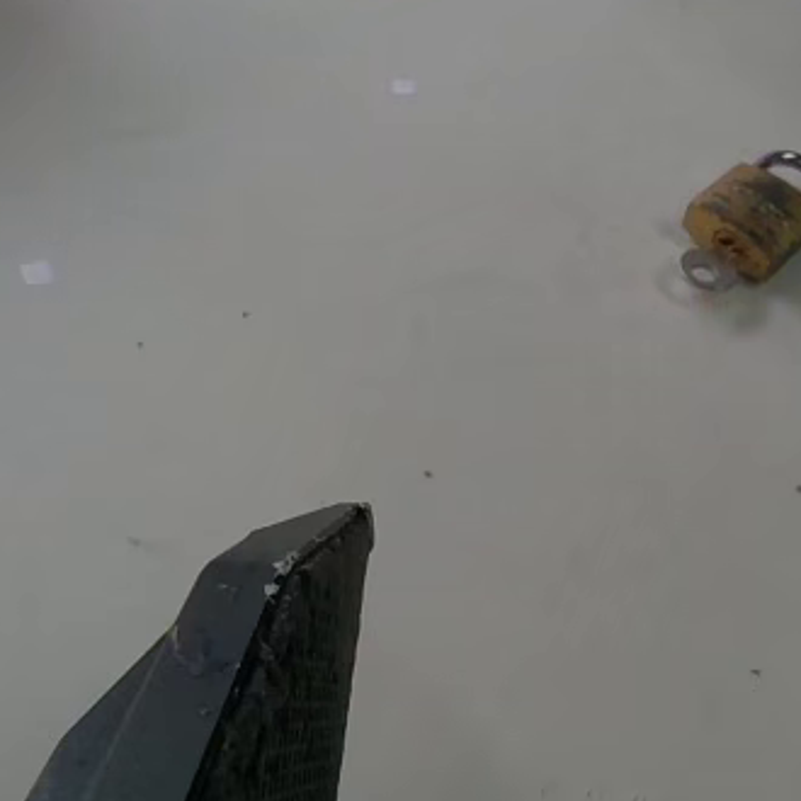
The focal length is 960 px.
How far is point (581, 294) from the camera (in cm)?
19.8
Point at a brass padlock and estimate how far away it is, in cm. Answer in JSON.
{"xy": [746, 226], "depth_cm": 20.5}
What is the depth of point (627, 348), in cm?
19.3
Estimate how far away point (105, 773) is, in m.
0.06
